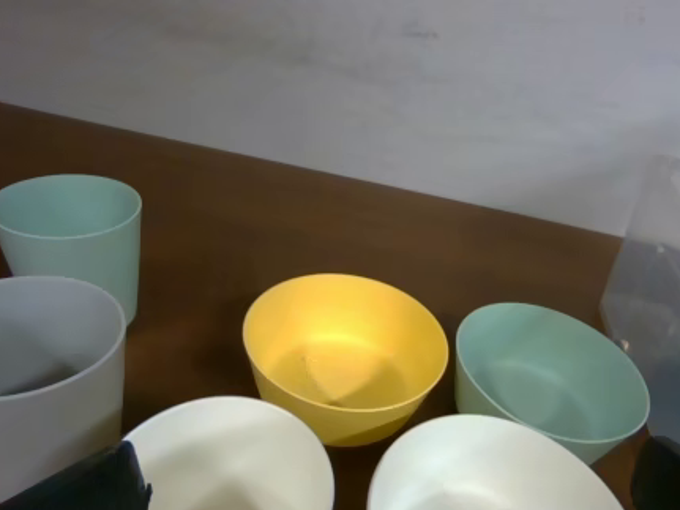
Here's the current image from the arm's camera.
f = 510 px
**need the TCP aimed at the white bowl at (489, 499), camera frame up or down?**
down

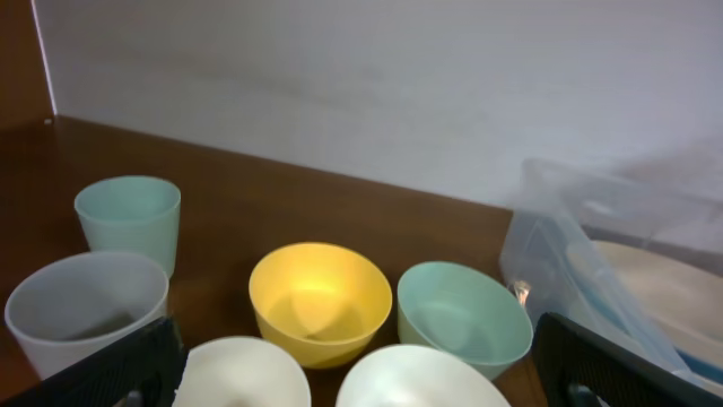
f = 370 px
**need the TCP aimed at the white bowl at (408, 374), camera frame up or down?**
down

